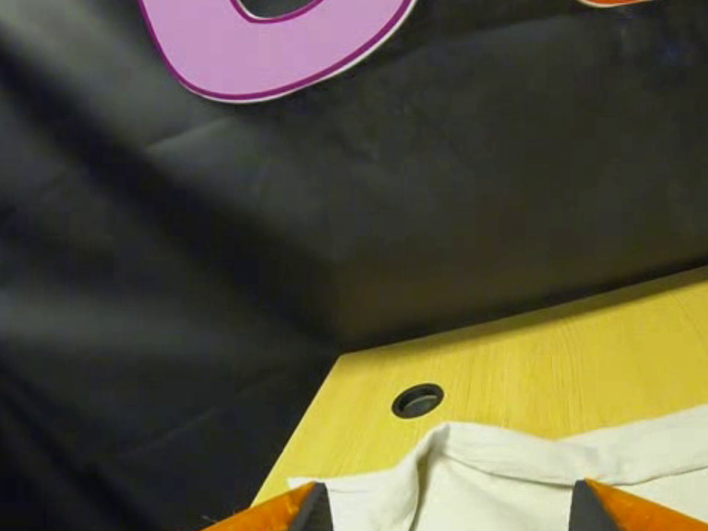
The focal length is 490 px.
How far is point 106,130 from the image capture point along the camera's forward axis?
1.450 ft

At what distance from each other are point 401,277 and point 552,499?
0.971 feet

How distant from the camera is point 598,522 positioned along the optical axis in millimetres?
104

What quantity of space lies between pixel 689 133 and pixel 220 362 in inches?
22.43

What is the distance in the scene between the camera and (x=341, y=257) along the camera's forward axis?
48.4cm

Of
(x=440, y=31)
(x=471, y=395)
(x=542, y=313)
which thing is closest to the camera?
(x=440, y=31)

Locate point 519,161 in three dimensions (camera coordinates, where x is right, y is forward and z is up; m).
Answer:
(0.142, 0.396, 0.105)

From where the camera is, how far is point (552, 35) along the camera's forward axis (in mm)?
328

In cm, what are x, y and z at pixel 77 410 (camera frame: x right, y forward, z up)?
(-38.4, 55.3, -21.1)

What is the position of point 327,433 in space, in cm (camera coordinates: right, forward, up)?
(-3.1, 45.2, -18.6)

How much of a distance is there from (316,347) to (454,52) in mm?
391

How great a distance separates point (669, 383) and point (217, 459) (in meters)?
0.546

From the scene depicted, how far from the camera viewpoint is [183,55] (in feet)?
1.309

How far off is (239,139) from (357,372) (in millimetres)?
317

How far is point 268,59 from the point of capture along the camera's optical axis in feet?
1.273

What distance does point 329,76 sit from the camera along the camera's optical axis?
389 mm

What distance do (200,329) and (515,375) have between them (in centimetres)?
35.3

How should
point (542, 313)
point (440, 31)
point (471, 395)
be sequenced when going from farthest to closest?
1. point (542, 313)
2. point (471, 395)
3. point (440, 31)

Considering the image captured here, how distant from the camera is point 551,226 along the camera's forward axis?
42.4cm

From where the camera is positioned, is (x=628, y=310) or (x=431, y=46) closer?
(x=431, y=46)

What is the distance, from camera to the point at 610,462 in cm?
24.5

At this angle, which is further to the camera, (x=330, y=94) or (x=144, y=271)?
(x=144, y=271)
